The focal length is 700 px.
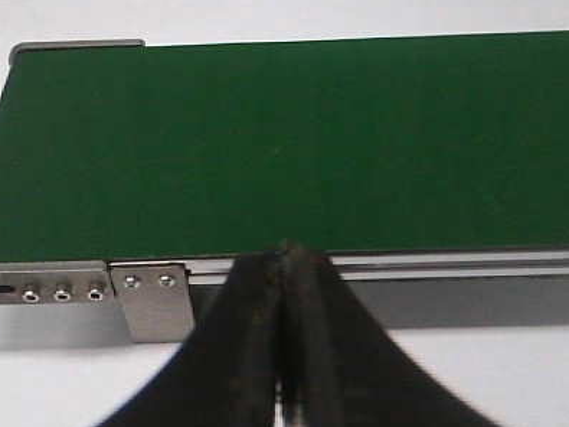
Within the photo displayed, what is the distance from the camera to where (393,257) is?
320 mm

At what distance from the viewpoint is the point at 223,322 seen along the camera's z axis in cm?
9.4

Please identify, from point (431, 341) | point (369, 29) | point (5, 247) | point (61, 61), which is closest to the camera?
point (5, 247)

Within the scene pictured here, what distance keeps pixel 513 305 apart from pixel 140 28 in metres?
0.329

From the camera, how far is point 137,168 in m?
0.352

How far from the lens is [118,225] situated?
13.00 inches

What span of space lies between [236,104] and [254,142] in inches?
1.17

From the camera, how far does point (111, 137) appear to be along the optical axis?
36.5cm

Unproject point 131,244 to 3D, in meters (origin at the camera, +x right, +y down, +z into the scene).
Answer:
(-0.069, 0.014, 0.324)

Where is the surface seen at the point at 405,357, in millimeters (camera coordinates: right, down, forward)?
(14, 17, 85)

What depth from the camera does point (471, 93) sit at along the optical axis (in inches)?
14.92

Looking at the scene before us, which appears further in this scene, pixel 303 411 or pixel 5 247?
pixel 5 247

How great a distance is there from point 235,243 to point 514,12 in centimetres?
32.9

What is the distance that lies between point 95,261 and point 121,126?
0.085 metres

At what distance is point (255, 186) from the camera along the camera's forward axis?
34.3cm

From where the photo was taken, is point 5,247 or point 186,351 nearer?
point 186,351

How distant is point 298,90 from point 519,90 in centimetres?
11.9

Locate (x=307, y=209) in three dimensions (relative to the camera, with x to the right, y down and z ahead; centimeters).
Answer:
(1.1, -0.2, 33.4)

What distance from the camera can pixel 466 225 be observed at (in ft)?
1.069

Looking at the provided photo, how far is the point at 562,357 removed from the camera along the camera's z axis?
36.4 centimetres

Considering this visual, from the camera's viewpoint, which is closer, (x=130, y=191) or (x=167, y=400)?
(x=167, y=400)

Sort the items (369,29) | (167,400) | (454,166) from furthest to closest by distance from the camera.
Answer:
(369,29), (454,166), (167,400)

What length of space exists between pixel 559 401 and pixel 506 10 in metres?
0.303
